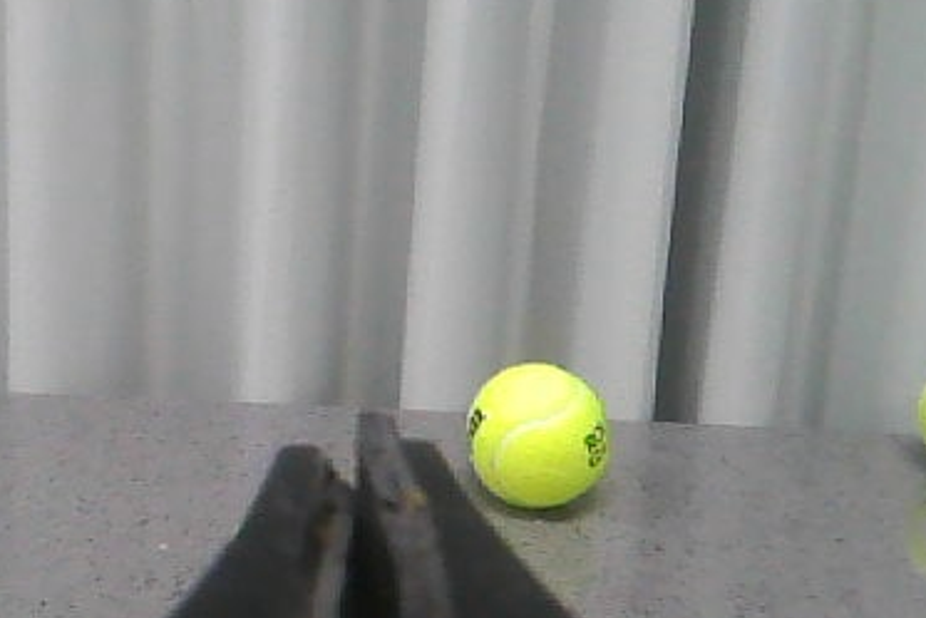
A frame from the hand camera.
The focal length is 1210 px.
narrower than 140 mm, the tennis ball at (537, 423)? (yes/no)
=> Yes
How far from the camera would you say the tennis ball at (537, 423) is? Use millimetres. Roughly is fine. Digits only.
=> 558
